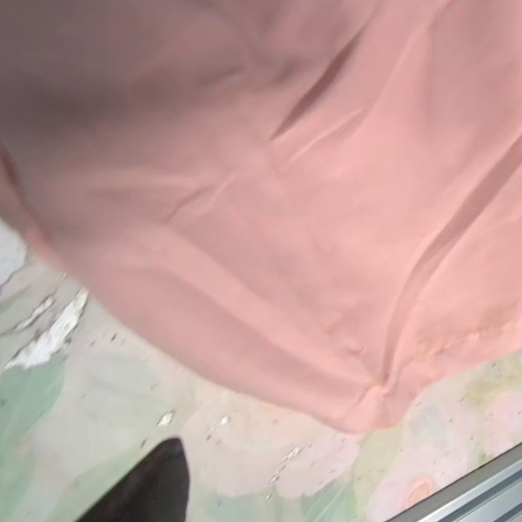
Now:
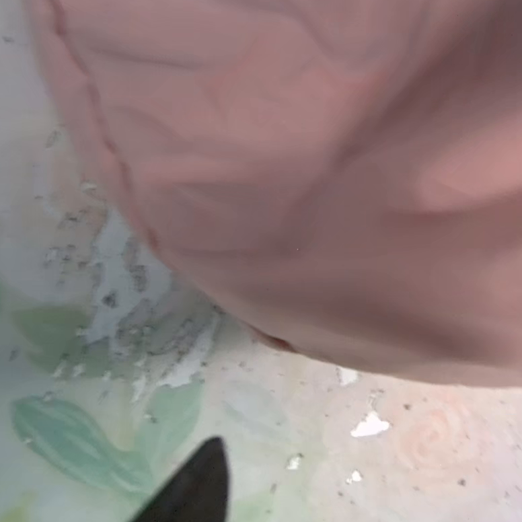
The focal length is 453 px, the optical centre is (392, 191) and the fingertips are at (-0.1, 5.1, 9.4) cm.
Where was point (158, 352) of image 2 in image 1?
[8, 332]
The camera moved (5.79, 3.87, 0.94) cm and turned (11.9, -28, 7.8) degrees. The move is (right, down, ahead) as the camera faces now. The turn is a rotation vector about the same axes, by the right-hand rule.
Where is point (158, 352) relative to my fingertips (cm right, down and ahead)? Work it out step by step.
In image 1: (8, 332)
Lens distortion: small
Corrected for the turn = (8, 332) rotated by (-11.9, 28, -7.8) degrees = (300, 430)
Disparity in x = 300 - 158 = 142 px
Pixels from centre = 300 - 392 = -92 px
Depth = (focal length · move right - pixels from centre · move ahead) / disparity = (453 · 5.79 - (-92) · 0.94) / 142 = (2622.87 - (-86.48)) / 142 = 2709.35 / 142 = 19.1 cm
Right of the camera ≈ -9.8 cm
Down from the camera ≈ 6.3 cm
Offset = (right, down, depth) - fingertips = (-9.8, 6.3, 19.1) - (-0.1, 5.1, 9.4) = (-9.7, 1.2, 9.7) cm
If I closed now, would that point be between the fingertips? no
